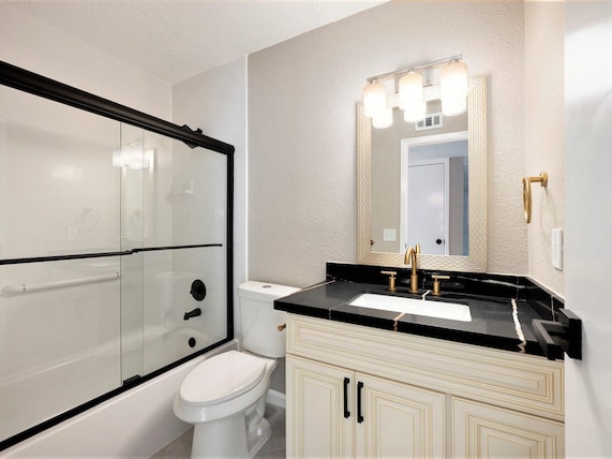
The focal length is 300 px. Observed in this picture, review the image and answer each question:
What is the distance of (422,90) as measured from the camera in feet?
4.80

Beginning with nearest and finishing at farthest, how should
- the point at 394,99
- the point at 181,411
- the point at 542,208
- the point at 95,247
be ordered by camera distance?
1. the point at 542,208
2. the point at 181,411
3. the point at 394,99
4. the point at 95,247

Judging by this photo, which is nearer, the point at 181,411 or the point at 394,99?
the point at 181,411

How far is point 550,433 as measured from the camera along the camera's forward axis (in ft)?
2.78

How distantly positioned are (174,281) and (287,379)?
1.15m

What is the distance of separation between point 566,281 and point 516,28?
1325 mm

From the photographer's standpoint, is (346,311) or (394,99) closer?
(346,311)

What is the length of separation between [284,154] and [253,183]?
308 millimetres

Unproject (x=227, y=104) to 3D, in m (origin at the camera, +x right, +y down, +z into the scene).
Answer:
(-0.56, -0.90, 2.18)

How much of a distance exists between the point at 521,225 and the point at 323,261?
0.98 metres

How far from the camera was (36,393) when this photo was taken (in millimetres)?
1634

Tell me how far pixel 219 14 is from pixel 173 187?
3.47 ft

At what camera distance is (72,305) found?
72.9 inches

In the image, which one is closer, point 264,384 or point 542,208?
point 542,208

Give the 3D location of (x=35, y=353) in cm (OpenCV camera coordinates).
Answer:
(-155, 71, 172)

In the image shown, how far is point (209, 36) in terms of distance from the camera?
1901 millimetres

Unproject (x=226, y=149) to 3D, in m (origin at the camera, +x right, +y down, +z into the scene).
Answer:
(-0.55, -0.55, 2.09)

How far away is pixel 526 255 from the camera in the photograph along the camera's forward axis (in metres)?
1.32

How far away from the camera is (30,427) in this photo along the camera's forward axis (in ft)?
4.14

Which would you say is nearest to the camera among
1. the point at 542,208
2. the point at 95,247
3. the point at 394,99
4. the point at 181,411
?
the point at 542,208

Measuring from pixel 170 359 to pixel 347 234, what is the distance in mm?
1315

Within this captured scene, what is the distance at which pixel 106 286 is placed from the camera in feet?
6.41

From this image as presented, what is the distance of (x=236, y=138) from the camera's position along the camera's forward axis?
7.01 feet
